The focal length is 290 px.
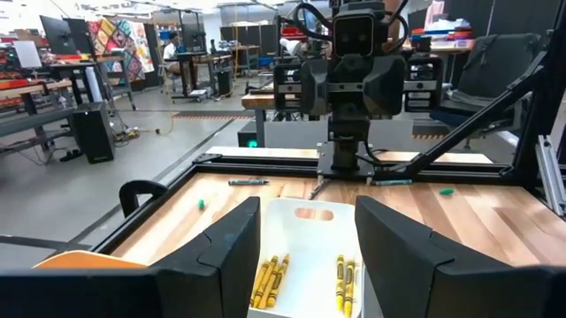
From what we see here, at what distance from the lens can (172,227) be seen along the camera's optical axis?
0.52 m

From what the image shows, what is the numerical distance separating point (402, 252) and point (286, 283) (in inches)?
13.51

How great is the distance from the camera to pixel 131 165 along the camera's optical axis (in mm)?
2986

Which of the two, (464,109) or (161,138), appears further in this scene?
(161,138)

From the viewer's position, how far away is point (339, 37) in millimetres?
320

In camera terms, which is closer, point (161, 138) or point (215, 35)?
point (161, 138)

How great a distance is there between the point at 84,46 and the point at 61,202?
7.818 ft

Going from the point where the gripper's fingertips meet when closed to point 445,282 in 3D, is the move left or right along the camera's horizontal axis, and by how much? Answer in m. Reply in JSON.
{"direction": "right", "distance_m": 0.022}

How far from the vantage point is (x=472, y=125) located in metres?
0.57

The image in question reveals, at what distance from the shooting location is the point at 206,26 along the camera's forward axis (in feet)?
17.28

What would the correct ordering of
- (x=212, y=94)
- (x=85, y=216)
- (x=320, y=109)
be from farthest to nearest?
1. (x=212, y=94)
2. (x=85, y=216)
3. (x=320, y=109)

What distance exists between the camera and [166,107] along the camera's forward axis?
17.022 ft

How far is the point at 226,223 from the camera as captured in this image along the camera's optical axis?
79 millimetres

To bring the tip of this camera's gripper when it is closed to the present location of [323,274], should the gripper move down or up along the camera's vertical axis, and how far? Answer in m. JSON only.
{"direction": "down", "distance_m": 0.137}

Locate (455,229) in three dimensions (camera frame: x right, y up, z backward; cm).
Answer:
(28.6, -11.4, -47.5)

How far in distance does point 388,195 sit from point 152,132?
405.2 cm

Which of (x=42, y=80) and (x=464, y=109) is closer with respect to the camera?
(x=464, y=109)

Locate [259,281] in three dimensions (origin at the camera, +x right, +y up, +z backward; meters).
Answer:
(-0.034, -0.159, -0.379)

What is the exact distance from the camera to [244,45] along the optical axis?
5431 mm

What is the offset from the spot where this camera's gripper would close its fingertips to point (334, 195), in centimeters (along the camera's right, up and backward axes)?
(9.3, -5.2, -48.4)

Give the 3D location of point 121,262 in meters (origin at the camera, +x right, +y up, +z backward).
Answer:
(-0.183, -0.114, -0.319)

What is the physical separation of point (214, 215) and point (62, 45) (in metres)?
4.21

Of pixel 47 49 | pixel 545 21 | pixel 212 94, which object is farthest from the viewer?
pixel 212 94

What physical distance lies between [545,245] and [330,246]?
12.84 inches

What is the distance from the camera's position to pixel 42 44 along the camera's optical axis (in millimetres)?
3537

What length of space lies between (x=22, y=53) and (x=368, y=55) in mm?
3791

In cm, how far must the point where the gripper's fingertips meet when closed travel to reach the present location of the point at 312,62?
24.3
